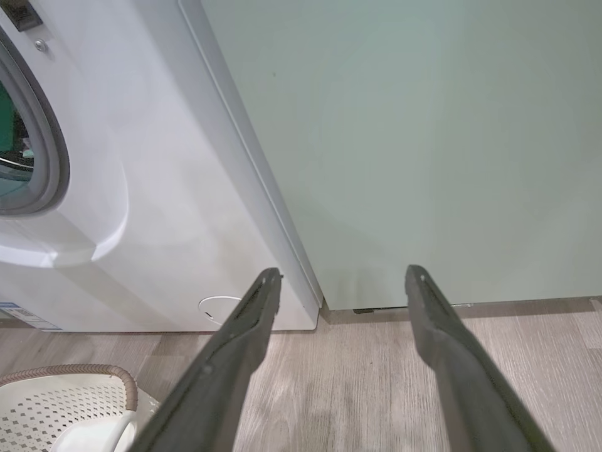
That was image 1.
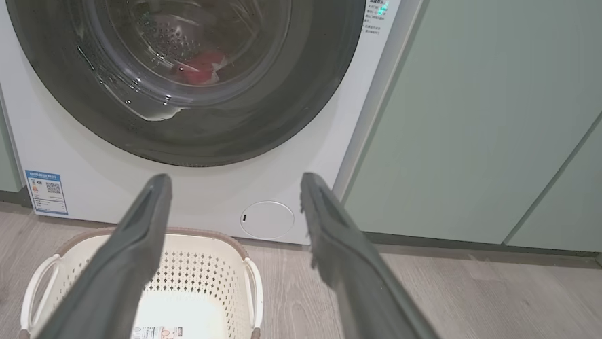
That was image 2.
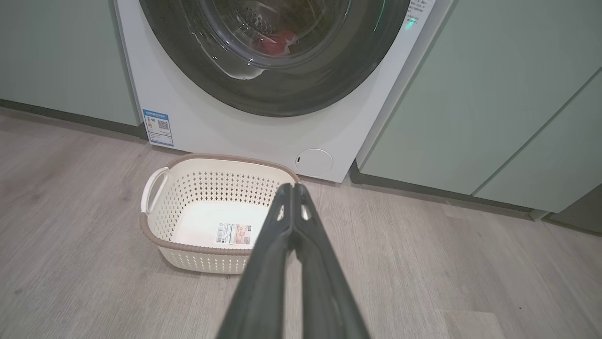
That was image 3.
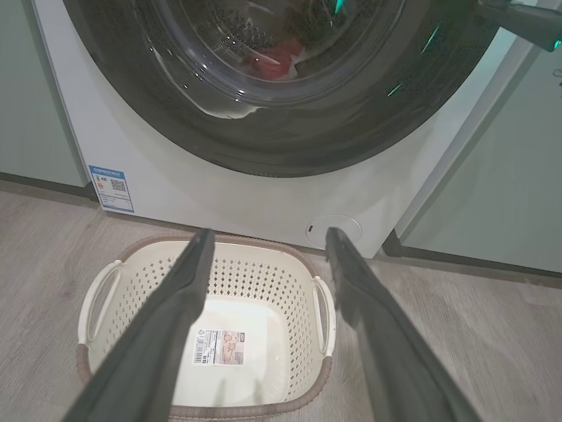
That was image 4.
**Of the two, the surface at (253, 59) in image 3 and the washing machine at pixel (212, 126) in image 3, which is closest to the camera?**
the surface at (253, 59) in image 3

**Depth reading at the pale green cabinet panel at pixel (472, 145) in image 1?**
9.0 inches

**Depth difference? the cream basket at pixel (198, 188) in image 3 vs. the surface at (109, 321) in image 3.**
7.3 inches

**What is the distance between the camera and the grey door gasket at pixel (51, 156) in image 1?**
12.8 inches

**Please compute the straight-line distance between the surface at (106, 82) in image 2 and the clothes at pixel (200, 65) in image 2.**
6.0 inches

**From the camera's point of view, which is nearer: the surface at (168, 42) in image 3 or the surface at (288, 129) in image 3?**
the surface at (168, 42) in image 3

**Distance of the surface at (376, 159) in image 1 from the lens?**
9.9 inches

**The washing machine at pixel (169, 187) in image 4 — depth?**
21.8 inches

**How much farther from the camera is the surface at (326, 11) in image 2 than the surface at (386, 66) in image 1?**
9.6 inches

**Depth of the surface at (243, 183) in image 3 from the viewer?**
23.5 inches

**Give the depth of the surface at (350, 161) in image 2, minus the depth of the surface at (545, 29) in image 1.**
20.0 inches

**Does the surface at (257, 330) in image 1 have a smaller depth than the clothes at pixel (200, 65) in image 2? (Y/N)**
Y

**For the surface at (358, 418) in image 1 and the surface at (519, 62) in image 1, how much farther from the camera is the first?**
8.9 inches

